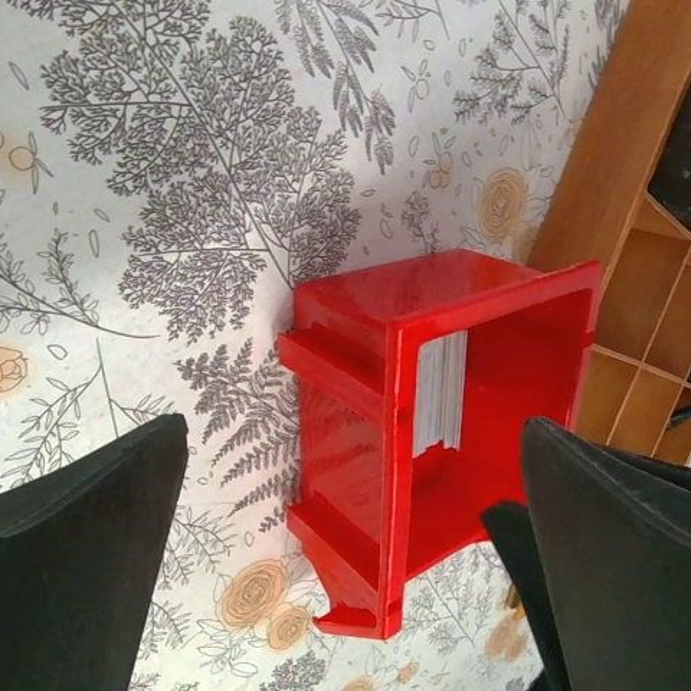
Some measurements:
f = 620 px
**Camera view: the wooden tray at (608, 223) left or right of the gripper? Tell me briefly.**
Looks like right.

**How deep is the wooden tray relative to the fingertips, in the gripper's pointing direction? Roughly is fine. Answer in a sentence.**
I'd say 0.18m.

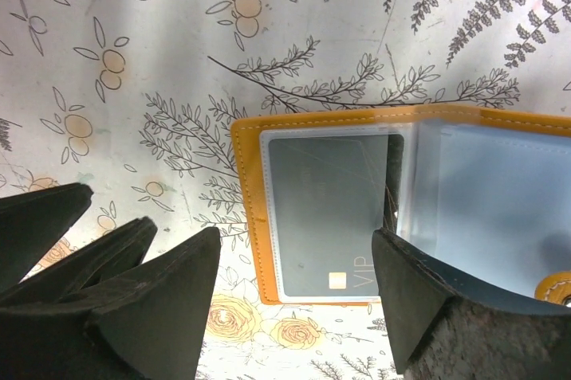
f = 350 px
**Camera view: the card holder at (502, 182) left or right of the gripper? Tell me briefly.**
Looks like right.

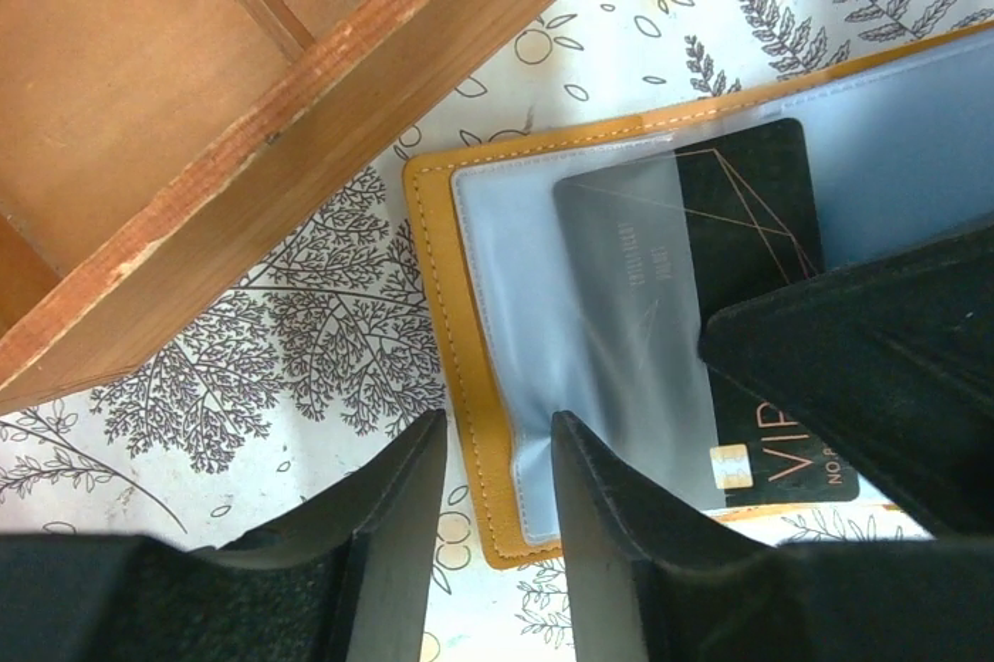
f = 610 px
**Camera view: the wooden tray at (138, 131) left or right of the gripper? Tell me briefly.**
Looks like left.

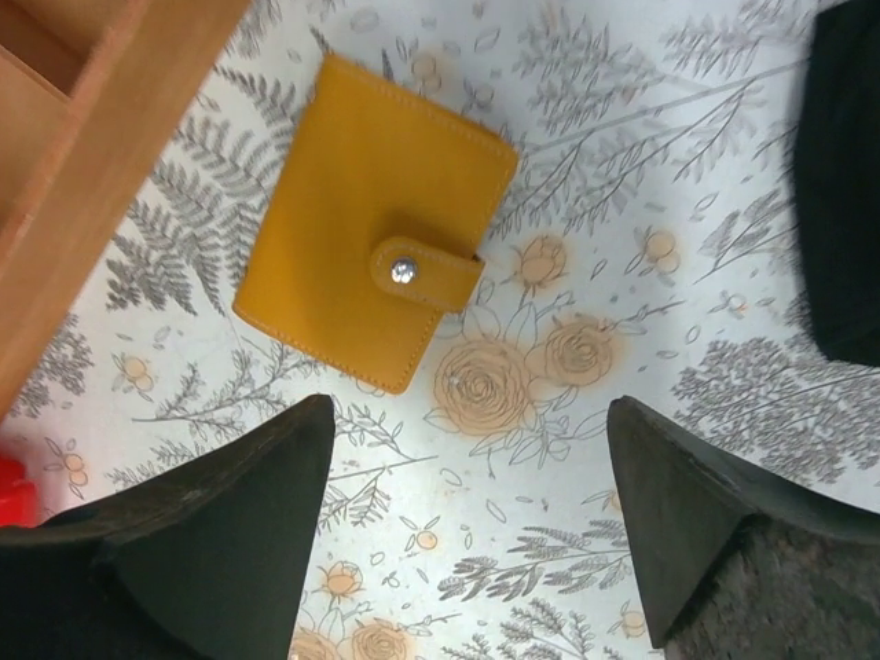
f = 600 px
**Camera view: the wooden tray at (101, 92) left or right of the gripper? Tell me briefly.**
Looks like left.

